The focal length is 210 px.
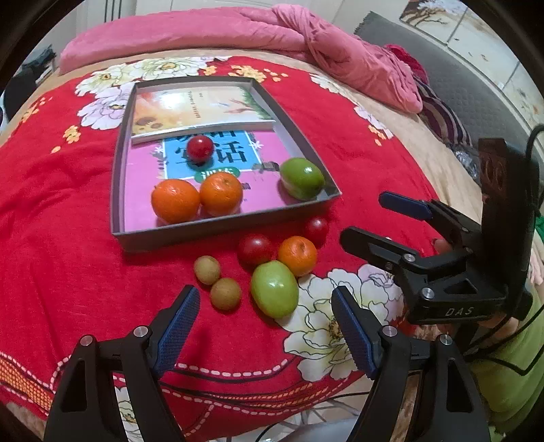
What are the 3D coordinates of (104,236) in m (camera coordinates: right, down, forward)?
(-0.153, 0.003, 0.153)

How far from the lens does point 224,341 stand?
0.501 feet

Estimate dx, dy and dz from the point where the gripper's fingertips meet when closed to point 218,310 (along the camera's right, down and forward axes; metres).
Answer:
(-0.041, 0.030, 0.032)

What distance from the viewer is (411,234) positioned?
0.267 m

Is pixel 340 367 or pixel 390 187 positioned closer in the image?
pixel 340 367

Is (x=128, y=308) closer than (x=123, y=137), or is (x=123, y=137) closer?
(x=128, y=308)

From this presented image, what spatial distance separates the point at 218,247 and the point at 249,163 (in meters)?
0.113

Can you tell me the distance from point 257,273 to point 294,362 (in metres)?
0.090

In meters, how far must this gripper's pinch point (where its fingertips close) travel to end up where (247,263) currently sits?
0.060

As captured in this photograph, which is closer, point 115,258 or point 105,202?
point 115,258

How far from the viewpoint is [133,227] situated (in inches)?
6.45

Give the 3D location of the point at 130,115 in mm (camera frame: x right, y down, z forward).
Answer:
(-194, -167, 215)

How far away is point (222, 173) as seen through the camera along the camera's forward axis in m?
0.180

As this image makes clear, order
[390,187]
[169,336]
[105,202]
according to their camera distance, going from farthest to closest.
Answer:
[390,187]
[105,202]
[169,336]

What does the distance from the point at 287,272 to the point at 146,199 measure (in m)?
0.152

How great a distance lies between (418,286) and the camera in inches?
3.19

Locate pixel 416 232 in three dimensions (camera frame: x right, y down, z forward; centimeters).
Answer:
(23.5, -0.1, 27.1)

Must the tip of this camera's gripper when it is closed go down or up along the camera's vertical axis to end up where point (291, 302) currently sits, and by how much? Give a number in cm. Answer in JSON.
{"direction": "down", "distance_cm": 2.0}

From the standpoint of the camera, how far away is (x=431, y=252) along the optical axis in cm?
25.8

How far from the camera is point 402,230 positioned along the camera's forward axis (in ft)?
0.870

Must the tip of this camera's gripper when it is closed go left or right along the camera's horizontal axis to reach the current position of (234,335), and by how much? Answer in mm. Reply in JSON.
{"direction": "left", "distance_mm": 27}

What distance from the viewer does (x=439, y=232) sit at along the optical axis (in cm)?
14.2

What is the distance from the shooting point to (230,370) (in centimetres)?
14.3

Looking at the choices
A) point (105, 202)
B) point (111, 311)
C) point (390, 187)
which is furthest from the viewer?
point (390, 187)

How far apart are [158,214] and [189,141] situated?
99 millimetres

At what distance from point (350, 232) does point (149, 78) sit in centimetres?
45.1

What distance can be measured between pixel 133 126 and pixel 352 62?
2.151 feet
